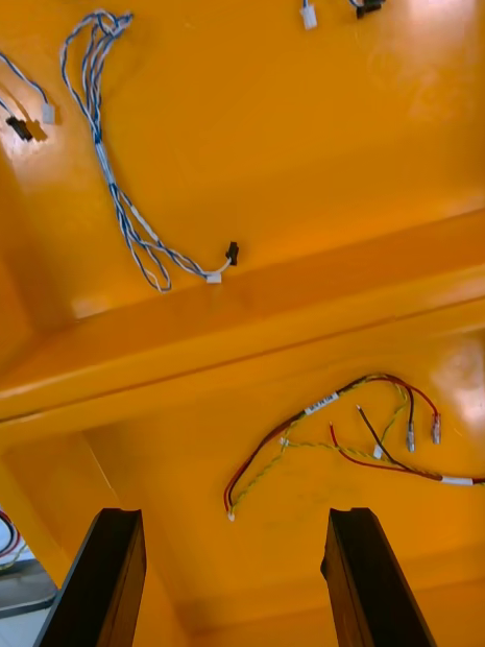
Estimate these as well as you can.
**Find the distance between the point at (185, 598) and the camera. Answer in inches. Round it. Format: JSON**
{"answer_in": 14}

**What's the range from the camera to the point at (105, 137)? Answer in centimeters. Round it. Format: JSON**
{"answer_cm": 21}

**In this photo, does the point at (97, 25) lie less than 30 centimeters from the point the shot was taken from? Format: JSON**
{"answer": true}

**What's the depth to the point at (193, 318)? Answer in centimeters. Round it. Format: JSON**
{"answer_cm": 20}

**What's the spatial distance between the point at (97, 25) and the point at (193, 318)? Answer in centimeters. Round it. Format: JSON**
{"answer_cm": 14}

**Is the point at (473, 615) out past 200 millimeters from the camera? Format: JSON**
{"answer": true}

